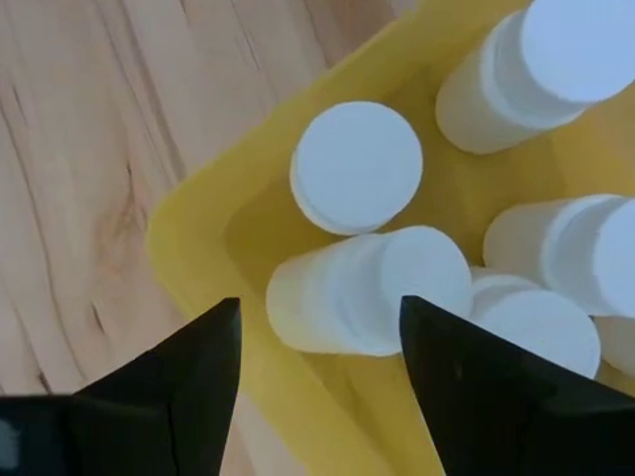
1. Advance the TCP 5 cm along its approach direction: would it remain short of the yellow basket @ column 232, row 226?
yes
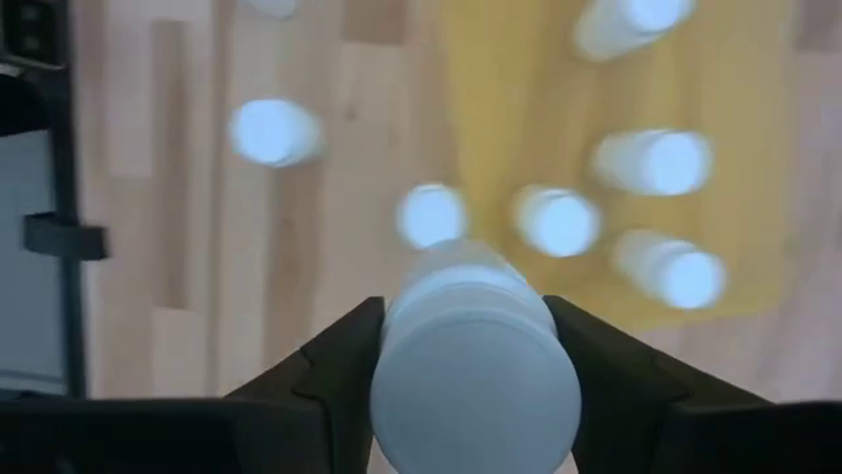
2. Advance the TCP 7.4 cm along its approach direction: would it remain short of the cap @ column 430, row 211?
yes
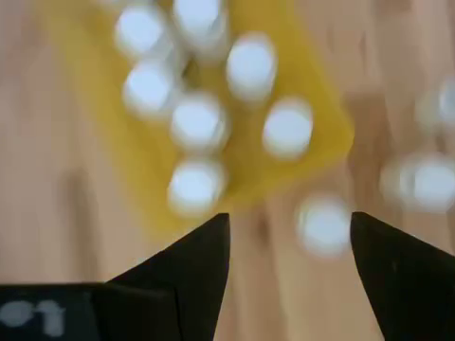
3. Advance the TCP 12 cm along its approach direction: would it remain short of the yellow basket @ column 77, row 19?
yes
